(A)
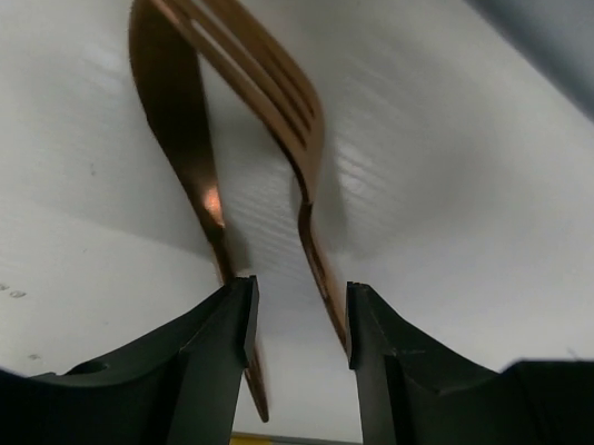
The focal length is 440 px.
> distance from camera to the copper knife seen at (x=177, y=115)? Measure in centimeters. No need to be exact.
11 cm
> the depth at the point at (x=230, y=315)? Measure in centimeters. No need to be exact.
12 cm
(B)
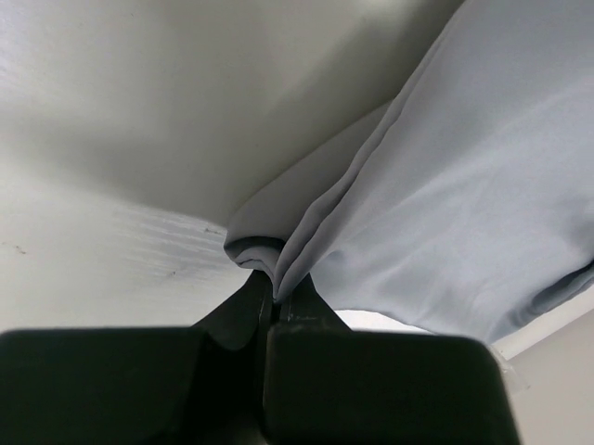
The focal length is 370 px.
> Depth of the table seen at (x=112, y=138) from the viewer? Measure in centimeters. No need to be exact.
10 cm
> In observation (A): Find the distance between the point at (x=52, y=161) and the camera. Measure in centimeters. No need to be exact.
12 cm
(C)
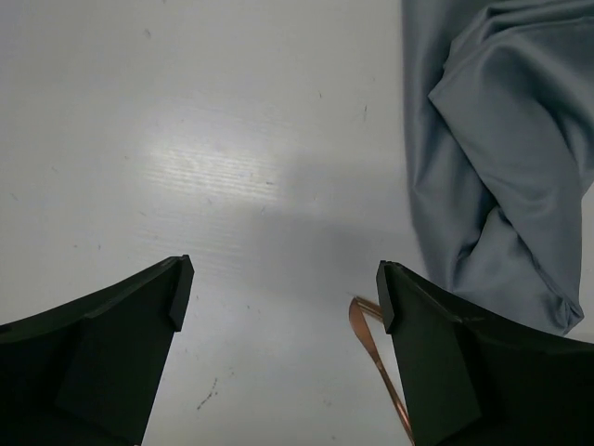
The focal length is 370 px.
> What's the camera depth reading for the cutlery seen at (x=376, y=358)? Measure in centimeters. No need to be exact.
37 cm
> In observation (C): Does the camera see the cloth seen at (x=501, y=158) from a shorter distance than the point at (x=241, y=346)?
yes
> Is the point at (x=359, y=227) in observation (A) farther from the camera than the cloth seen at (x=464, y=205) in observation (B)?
no
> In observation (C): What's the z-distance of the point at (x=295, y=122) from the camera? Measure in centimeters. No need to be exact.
35 cm
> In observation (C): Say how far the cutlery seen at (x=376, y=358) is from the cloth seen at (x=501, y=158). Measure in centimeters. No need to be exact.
23 cm
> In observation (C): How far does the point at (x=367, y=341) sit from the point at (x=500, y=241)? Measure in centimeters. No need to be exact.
16 cm
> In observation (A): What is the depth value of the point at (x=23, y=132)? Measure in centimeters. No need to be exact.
11 cm
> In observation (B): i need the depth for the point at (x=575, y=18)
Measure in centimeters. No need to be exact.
12 cm
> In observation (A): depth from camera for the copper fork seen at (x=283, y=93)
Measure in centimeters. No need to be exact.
11 cm
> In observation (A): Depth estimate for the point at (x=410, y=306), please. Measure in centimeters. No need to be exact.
19 cm
